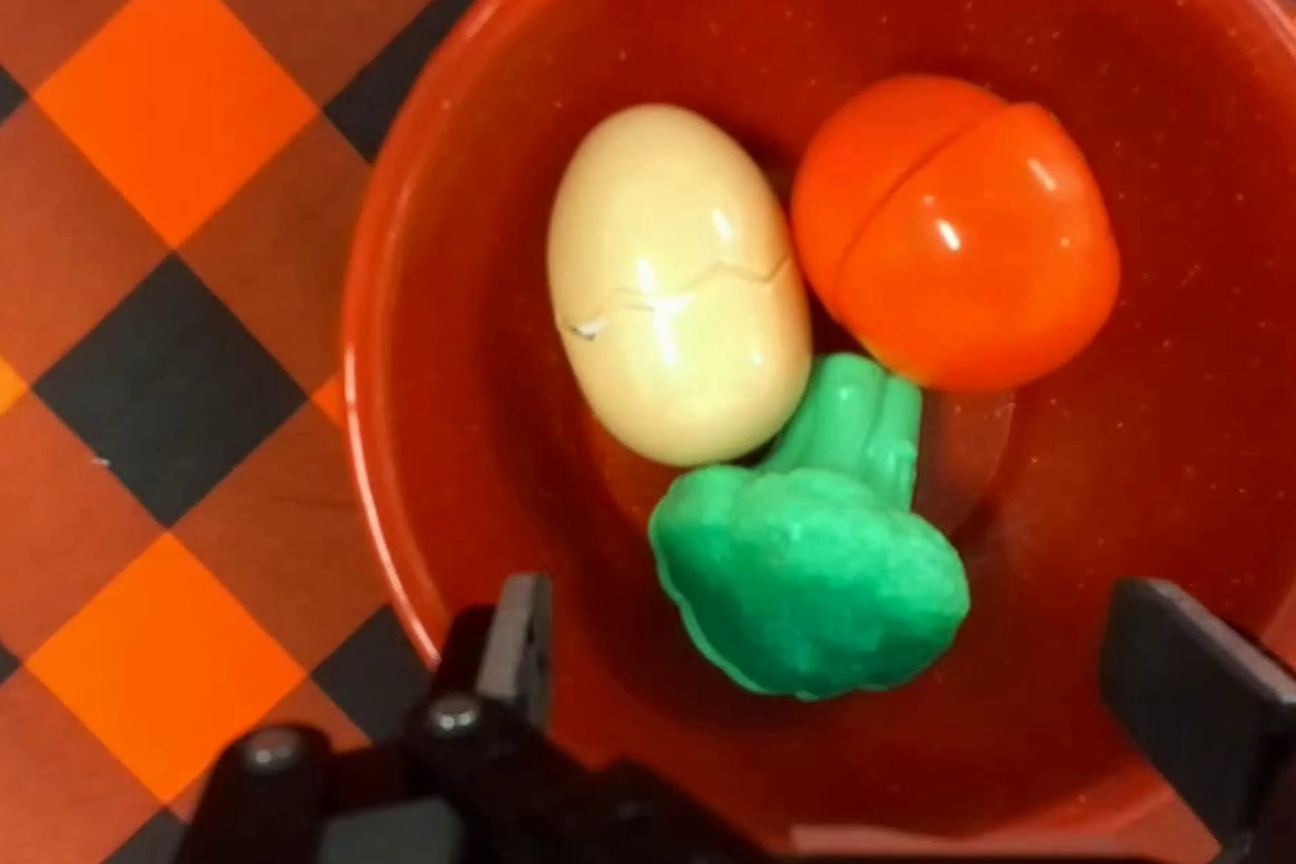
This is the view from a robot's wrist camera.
In pixel coordinates with the origin at the top-left and y increasing downward, which has the larger y value: the toy egg at [679, 290] or the plastic broccoli? -> The plastic broccoli.
Should the camera pan right to bring the red bowl at [1222, 387] to the centre of the shot? -> Yes.
With a dark bar growing down from the image's top, would the toy egg at [679, 290] stay uncovered longer than the plastic broccoli? -> No.
